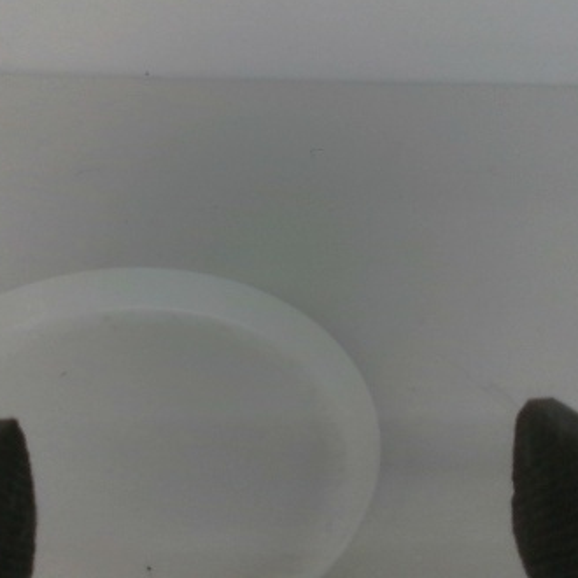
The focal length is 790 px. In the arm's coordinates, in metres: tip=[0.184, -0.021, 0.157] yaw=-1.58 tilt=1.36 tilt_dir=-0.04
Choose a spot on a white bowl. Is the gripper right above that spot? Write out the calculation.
White bowl: at (114, 405)
Where the gripper would land: below the image
Error right in the image ≈ -0.048 m
Error up in the image ≈ 0.164 m
Image right, in the arm's axes = (cos(yaw), sin(yaw)) = (cos(-1.58), sin(-1.58)) = (-0.009, -1.000)
Image up, in the arm's axes = (-sin(yaw), cos(yaw)) = (1.000, -0.009)
Move = error right · image right + error up · image up = -0.048 · (-0.009, -1.000) + 0.164 · (1.000, -0.009) = (0.164, 0.047) m
Goal = tip + move = (0.184, -0.021) + (0.164, 0.047) = (0.348, 0.026) m
Distance to move = √(0.164² + 0.047²) = 0.171 m
Lined up (within 0.02 m)? 0.171 ≥ 0.02, so no
